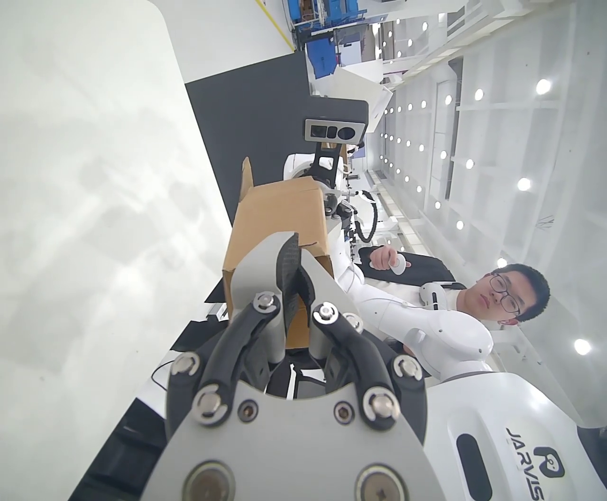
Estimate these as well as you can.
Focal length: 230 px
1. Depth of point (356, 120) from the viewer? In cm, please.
21.9 centimetres
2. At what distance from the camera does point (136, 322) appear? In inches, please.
13.9 inches
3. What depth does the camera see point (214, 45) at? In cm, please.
185.3 centimetres
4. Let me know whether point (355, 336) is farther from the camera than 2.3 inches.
yes
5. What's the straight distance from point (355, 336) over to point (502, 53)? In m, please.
6.767 metres
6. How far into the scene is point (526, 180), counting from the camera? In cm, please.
380.4 centimetres
